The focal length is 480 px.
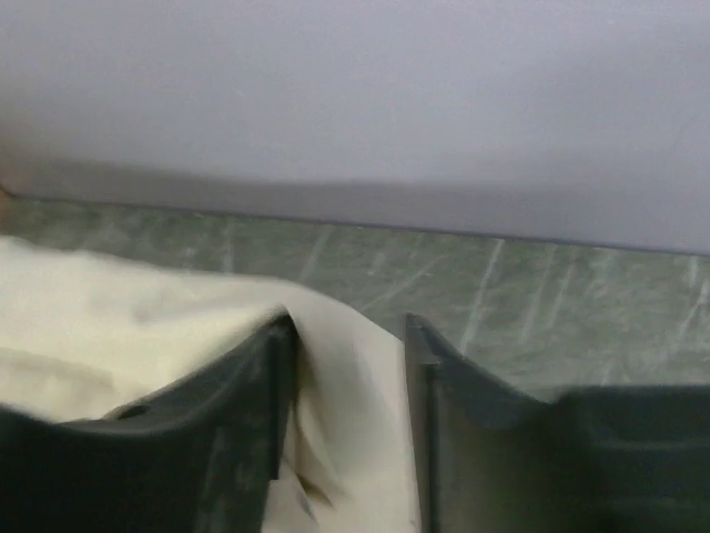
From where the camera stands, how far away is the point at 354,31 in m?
0.232

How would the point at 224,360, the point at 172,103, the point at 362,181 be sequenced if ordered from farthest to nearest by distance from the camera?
the point at 362,181
the point at 172,103
the point at 224,360

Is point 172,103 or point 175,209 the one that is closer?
point 172,103

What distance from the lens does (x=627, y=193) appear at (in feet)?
1.079

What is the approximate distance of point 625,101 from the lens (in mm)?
248

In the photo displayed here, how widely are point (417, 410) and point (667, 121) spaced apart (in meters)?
0.246

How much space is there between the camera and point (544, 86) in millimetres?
247

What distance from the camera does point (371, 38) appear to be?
0.769 feet

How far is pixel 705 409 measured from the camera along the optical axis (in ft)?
0.110

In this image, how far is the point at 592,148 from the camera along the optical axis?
28.8 centimetres

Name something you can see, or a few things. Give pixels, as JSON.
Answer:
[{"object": "jacket", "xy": [57, 323]}]

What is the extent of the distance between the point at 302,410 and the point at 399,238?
29.9 centimetres

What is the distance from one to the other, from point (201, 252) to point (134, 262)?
6.1 centimetres

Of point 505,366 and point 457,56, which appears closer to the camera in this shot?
point 457,56

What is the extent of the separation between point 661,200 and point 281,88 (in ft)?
0.886

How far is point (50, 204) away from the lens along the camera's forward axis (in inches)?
18.39

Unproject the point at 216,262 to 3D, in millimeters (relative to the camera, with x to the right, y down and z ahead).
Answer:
(-122, -4, 430)

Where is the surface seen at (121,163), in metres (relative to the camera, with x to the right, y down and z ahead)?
(-0.189, -0.083, 0.393)
